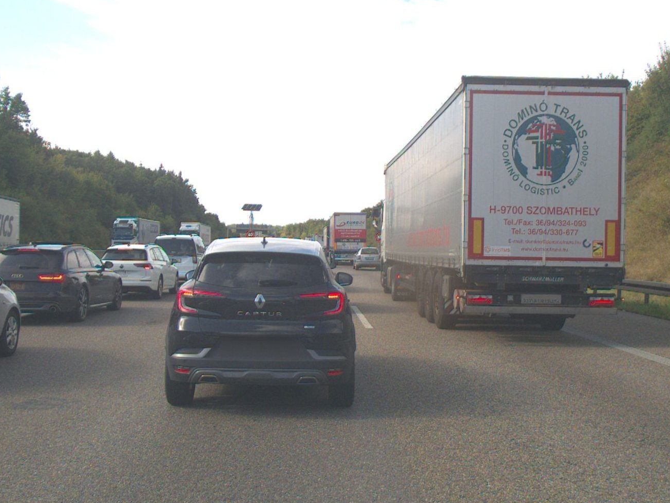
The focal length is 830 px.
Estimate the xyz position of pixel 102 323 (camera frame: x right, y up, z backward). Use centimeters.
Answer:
(-442, -130, -1576)

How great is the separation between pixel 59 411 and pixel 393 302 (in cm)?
1578

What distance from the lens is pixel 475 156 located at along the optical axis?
12657mm

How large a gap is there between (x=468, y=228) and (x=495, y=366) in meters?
2.63

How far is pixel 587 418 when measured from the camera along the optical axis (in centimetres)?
758

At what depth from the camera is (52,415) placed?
731 centimetres

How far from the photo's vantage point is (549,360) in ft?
38.1

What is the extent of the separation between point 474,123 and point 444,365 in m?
3.91

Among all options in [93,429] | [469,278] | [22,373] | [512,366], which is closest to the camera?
[93,429]

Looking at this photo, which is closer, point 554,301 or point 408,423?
point 408,423

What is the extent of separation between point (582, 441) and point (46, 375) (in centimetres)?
593

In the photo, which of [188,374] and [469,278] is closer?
[188,374]

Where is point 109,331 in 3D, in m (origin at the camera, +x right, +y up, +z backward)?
(-3.90, -1.32, -14.34)

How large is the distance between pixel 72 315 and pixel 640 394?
1076 centimetres

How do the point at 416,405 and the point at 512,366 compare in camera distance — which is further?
the point at 512,366

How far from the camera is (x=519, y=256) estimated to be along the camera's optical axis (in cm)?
1270

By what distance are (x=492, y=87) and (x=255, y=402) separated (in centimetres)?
701

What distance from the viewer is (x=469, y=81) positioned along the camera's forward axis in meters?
12.7

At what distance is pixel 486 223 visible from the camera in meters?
12.6

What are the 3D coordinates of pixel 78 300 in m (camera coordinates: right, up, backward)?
(-4.83, -0.87, -15.59)

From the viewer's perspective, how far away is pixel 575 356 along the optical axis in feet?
39.0

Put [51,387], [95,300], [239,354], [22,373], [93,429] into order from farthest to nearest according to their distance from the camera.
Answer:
[95,300], [22,373], [51,387], [239,354], [93,429]

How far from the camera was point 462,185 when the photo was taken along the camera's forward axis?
12919 millimetres
